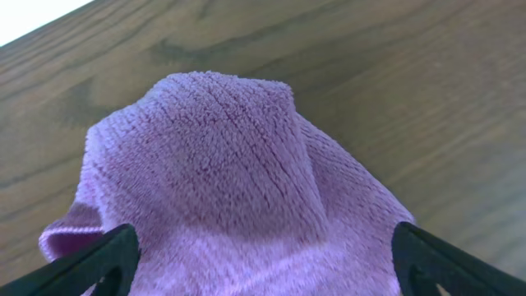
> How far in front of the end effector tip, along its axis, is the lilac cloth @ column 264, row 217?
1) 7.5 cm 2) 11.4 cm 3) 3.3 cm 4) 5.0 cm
3
